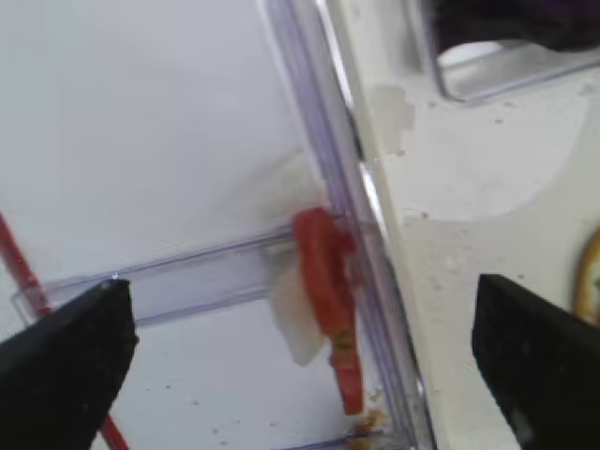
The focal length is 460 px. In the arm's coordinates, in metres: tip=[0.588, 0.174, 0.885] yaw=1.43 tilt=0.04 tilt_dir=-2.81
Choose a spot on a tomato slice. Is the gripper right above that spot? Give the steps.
Tomato slice: pixel (323, 246)
Where the gripper would land: (305, 226)
Error right in the picture ≈ 0.008 m
Error up in the picture ≈ -0.006 m
Picture right, in the arm's axes = (cos(yaw), sin(yaw)) = (cos(1.43), sin(1.43)) = (0.140, 0.990)
Picture up, in the arm's axes = (-sin(yaw), cos(yaw)) = (-0.990, 0.140)
Move = error right * picture right + error up * picture up = 0.008 * (0.140, 0.990) + (-0.006) * (-0.990, 0.140) = (0.007, 0.007) m
Goal = tip + move = (0.588, 0.174) + (0.007, 0.007) = (0.595, 0.181) m
Distance to move = sqrt(0.007^2 + 0.007^2) = 0.010 m
Lined up (within 0.02 m)? 0.010 < 0.02, so yes
